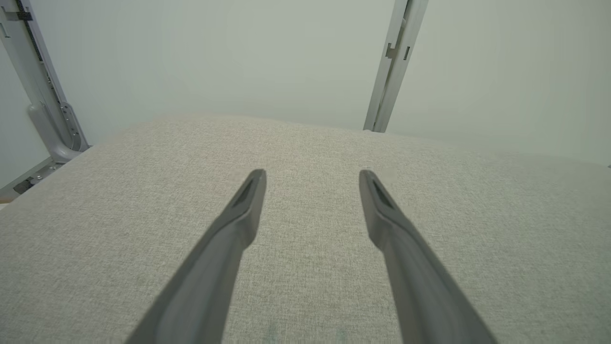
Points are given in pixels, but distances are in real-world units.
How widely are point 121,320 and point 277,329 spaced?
110 mm

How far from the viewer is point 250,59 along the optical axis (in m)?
0.636

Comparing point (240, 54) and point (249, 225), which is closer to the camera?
point (249, 225)

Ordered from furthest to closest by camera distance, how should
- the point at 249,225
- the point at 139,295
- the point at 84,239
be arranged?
the point at 84,239 > the point at 139,295 > the point at 249,225

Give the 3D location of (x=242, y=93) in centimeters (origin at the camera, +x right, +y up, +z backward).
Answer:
(-19.5, 20.2, -69.1)

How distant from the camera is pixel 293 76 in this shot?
662mm

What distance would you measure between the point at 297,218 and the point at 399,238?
17.7 cm

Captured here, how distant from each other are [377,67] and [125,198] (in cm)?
64.2

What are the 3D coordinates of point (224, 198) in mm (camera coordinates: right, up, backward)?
(-92, -41, -253)

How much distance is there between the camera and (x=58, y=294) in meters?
0.157

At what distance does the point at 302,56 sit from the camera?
0.632 m

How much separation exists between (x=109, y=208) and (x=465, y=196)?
41.4 cm

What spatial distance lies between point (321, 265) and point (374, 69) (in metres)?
0.597

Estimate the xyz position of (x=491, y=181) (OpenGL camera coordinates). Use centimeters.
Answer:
(27.0, -3.1, -33.1)

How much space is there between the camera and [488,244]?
23.3 cm

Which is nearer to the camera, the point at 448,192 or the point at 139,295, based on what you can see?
the point at 139,295

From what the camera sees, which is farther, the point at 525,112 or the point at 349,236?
the point at 525,112

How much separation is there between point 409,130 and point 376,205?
0.741m

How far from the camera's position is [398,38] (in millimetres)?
609

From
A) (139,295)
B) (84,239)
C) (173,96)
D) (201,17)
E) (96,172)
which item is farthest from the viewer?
(173,96)

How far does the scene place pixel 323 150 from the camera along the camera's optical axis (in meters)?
0.355

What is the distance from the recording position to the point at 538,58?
612 mm

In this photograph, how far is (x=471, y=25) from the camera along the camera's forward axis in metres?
0.581
